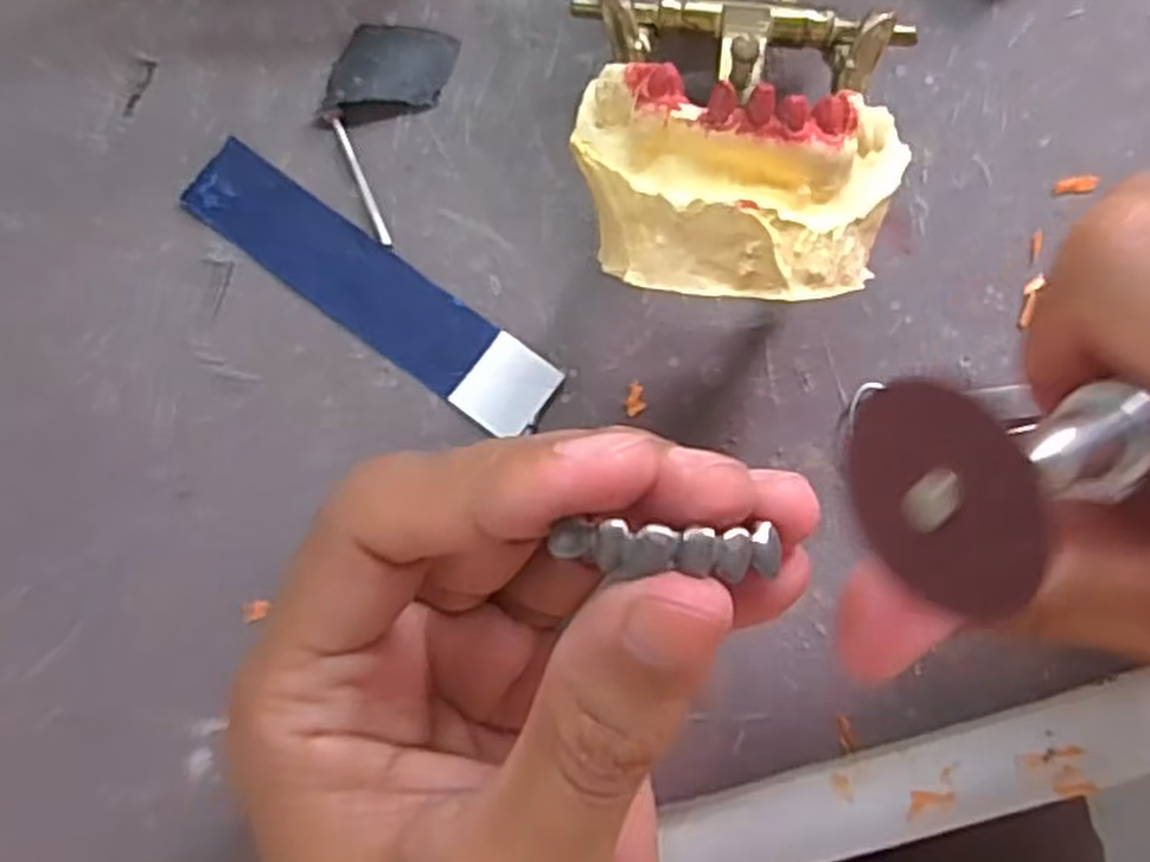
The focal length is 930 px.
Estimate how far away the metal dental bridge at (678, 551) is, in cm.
12.6
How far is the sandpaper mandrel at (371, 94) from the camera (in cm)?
23.0
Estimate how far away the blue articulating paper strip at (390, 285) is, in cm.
22.0
